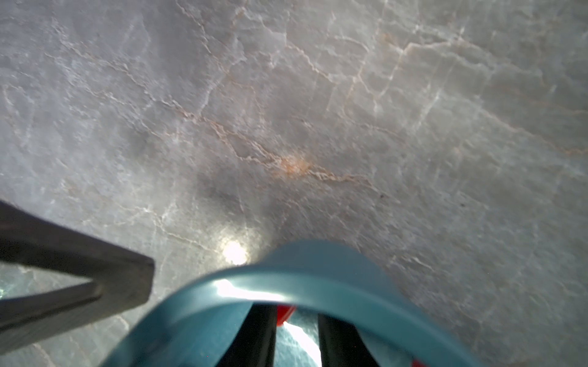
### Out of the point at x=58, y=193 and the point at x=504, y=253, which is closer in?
The point at x=504, y=253.

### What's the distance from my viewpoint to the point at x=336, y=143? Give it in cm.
Around 10.1 centimetres.

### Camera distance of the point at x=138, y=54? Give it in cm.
Around 12.6 centimetres.

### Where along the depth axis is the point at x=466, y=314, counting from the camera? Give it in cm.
Around 9.1 centimetres.

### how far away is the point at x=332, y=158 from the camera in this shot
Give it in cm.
Around 10.2 centimetres.

